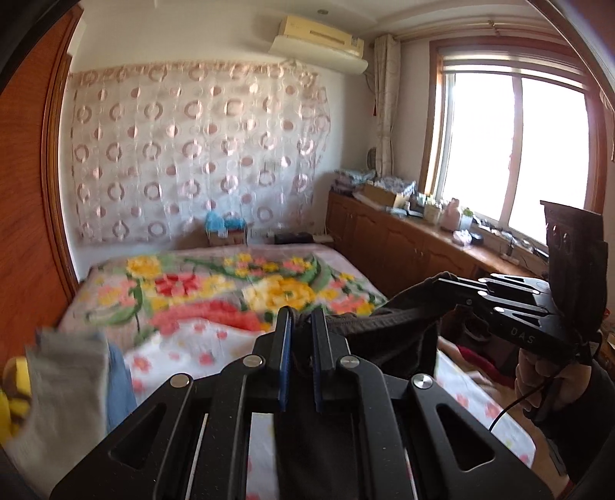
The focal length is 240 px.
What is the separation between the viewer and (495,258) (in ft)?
3.559

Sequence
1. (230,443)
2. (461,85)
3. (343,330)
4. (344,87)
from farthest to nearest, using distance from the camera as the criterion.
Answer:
(344,87) > (461,85) > (343,330) > (230,443)

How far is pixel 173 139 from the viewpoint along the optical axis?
147.9 centimetres

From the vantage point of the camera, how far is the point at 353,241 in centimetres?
205.5

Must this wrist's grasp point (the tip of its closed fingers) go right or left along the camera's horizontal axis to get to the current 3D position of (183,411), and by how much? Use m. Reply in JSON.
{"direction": "left", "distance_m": 0.034}

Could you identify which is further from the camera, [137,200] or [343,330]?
[137,200]

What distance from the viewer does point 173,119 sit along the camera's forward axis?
4.574ft

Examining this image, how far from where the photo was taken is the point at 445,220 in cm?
148.6

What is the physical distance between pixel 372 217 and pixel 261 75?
59.30 inches

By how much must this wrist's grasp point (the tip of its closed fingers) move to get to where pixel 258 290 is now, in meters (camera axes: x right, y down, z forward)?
(-0.189, 0.098, 0.896)

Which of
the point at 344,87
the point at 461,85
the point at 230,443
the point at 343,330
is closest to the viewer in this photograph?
the point at 230,443

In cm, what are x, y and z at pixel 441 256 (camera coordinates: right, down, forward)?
(86.3, -2.2, 128.9)

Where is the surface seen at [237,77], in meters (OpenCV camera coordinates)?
(-0.509, -1.459, 1.440)

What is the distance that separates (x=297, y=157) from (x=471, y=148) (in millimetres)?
1518

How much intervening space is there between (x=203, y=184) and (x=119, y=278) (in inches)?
44.07

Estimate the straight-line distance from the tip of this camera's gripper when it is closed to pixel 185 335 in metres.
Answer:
0.580

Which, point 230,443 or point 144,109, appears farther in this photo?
point 144,109

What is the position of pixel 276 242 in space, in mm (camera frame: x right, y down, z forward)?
(-220, -163, 2134)

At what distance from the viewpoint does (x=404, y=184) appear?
5.950 feet

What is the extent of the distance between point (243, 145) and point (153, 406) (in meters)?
2.011

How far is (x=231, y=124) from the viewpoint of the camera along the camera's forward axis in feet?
5.325

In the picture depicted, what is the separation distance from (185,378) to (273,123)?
2076 millimetres

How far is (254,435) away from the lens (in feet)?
0.802

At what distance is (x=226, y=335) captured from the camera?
614 millimetres

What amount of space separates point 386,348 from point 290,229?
2.167 meters

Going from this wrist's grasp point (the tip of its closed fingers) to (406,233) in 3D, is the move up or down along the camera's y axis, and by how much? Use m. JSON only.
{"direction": "up", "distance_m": 0.219}
